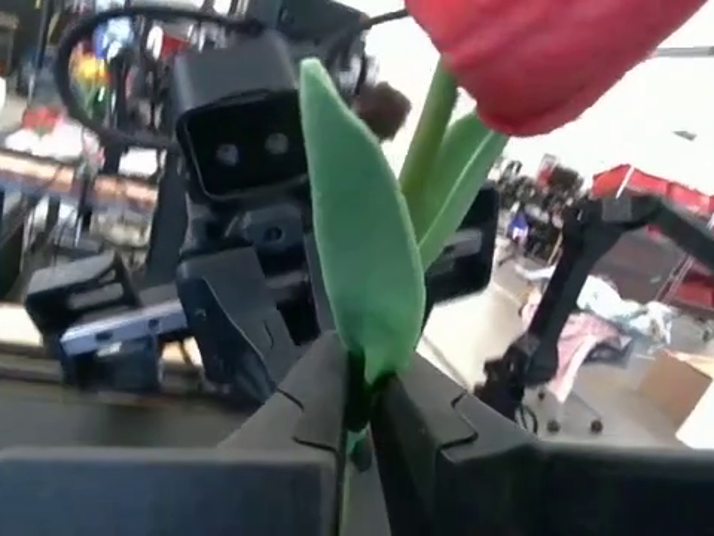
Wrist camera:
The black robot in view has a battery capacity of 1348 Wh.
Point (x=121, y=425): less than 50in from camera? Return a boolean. True
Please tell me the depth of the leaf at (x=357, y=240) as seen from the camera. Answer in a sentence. The distance from the camera to the leaf at (x=357, y=240) is 3.3in.
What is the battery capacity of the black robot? 1348 Wh
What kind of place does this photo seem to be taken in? A cluttered indoor workshop or lab
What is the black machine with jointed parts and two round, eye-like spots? A robot
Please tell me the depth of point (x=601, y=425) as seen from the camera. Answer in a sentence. Measured from the camera, point (x=601, y=425) is 114.3in away.
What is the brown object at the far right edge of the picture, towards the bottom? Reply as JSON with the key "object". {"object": "cardboard box"}
